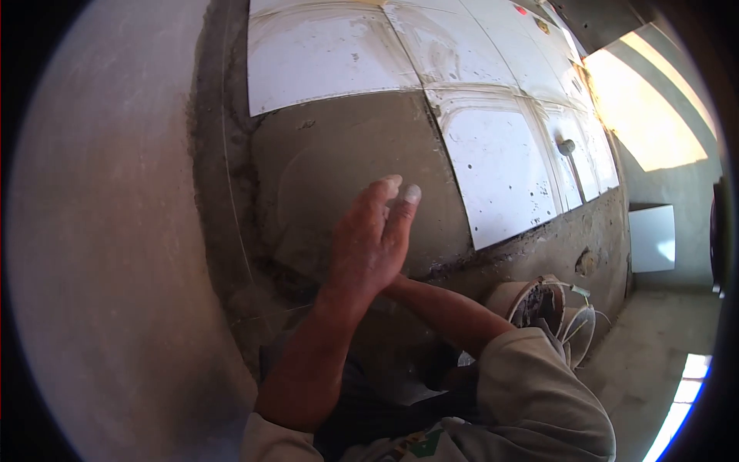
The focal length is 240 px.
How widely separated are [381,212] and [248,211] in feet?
1.431

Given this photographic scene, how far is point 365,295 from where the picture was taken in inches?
8.20

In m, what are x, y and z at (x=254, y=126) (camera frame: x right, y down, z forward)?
(-0.305, -0.291, 0.525)

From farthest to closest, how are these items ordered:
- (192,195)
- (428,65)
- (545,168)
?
1. (545,168)
2. (428,65)
3. (192,195)

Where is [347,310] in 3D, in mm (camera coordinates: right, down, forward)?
(-19, 67, 206)

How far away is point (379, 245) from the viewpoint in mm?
209

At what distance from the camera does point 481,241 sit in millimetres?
618

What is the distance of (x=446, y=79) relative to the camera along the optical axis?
62.0 cm

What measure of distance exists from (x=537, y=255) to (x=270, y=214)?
0.880 meters

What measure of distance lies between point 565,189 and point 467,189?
0.561m

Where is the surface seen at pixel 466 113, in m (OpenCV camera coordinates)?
(0.302, -0.382, 0.623)

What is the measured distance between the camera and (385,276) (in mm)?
211

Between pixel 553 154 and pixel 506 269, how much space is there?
0.539 m

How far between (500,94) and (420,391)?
105.3 cm

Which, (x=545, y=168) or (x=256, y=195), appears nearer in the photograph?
(x=256, y=195)

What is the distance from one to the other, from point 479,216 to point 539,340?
0.451 m

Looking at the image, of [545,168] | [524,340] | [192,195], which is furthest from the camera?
[545,168]

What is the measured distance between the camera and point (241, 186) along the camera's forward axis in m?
0.537

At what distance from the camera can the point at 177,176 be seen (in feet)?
1.334

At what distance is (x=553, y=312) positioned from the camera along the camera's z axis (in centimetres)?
54.0

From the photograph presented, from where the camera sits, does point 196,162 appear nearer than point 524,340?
No

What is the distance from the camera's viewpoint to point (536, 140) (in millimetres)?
693

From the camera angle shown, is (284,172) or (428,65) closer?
(284,172)
